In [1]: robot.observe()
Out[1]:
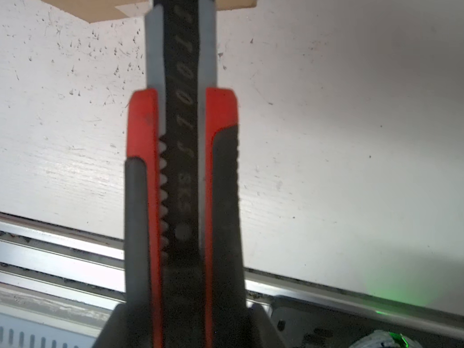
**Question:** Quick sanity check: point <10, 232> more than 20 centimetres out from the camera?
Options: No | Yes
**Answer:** Yes

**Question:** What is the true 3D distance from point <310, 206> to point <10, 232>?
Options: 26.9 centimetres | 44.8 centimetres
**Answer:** 26.9 centimetres

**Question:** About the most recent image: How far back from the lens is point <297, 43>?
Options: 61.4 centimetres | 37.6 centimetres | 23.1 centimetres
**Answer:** 23.1 centimetres

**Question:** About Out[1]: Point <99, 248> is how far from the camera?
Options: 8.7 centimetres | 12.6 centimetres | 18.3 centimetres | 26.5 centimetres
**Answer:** 26.5 centimetres

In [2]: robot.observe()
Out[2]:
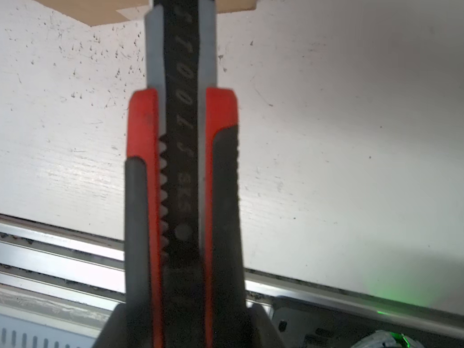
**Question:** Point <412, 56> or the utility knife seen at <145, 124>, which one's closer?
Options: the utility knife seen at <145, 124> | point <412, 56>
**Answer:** the utility knife seen at <145, 124>

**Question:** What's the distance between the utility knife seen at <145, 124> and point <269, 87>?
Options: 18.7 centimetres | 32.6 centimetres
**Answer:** 18.7 centimetres

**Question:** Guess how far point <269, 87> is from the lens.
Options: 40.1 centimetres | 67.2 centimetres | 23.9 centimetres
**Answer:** 23.9 centimetres

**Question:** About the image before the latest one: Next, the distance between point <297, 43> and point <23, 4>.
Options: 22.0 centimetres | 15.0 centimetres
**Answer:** 22.0 centimetres

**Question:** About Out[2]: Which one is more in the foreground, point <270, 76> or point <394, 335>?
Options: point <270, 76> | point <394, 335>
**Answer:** point <270, 76>

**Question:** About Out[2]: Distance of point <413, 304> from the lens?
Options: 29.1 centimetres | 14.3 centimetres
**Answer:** 29.1 centimetres

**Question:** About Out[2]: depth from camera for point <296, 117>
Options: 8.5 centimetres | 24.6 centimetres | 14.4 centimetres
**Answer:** 24.6 centimetres

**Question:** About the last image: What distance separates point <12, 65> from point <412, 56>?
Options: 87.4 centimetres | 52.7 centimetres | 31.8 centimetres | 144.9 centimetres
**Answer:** 31.8 centimetres

